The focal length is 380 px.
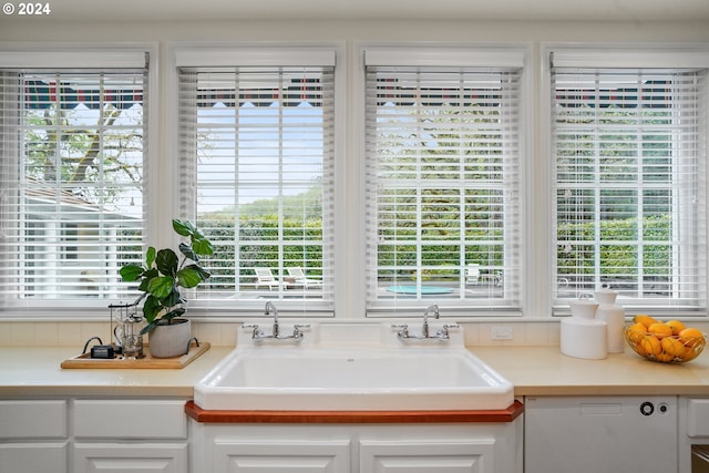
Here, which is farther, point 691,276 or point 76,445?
point 691,276

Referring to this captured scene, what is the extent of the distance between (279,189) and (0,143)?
154 centimetres

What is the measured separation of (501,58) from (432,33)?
383 mm

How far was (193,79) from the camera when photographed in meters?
2.05

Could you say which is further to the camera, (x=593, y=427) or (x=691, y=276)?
(x=691, y=276)

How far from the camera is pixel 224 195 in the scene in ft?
6.79

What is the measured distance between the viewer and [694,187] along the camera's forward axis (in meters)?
2.07

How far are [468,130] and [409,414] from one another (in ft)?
4.79

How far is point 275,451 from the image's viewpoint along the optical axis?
4.53 feet

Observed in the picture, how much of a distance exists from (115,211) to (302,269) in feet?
3.50

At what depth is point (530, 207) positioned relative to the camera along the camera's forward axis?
2.03 metres

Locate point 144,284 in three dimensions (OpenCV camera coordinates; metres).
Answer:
(-0.95, 0.22, 1.74)

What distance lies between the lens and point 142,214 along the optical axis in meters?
2.07

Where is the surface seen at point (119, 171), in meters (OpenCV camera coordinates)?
(-1.28, -0.35, 2.08)

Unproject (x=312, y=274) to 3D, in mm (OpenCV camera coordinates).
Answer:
(-225, 204, 2068)

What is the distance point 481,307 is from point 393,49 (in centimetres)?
145

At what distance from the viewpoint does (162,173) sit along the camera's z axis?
2.04 m

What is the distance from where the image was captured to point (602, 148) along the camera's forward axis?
2.06m

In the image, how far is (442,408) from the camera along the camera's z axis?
140 cm

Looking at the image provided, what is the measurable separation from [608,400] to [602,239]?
3.04 ft

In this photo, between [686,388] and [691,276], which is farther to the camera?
[691,276]
